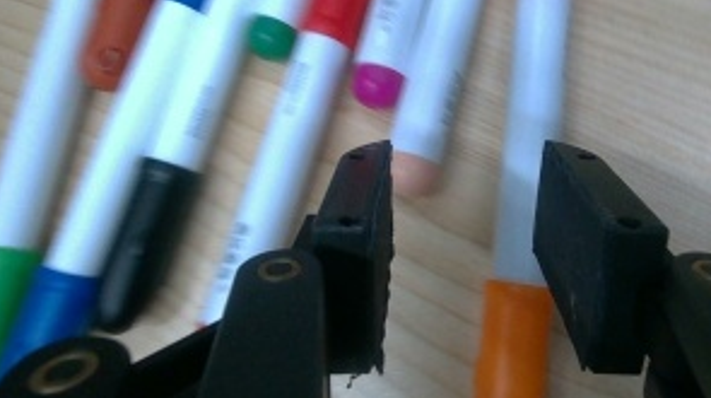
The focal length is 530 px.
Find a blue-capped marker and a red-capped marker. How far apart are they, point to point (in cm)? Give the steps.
Blue-capped marker: at (54, 317), depth ≈ 13.8 cm
Red-capped marker: at (331, 25), depth ≈ 14.5 cm
Offset across the image ≈ 10.7 cm
Depth offset = 14.5 - 13.8 = 0.7 cm
Straight-line distance = √(offset across the image² + depth offset²) = √(10.7² + 0.7²) = 10.7 cm
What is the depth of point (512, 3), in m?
0.15
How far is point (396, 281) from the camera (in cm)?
14.3
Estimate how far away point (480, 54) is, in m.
0.15
